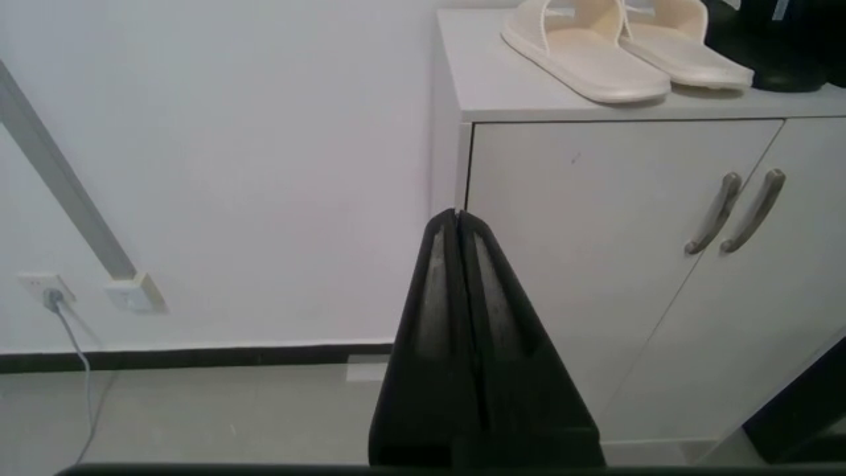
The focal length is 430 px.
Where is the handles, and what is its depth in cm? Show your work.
Location: (714, 210)
Opposite edges: (693, 254), (738, 175)
Apparent size = √((738 - 693)² + (254 - 175)²) = 91 px
Actual size ≈ 9.5 cm
Depth = focal length × actual size / apparent size = 430 × 9.5 / 91 = 44.9 cm
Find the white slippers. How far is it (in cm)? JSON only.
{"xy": [621, 46], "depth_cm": 41.8}
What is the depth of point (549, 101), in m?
0.36
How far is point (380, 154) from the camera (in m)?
0.71
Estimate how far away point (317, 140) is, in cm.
69.1
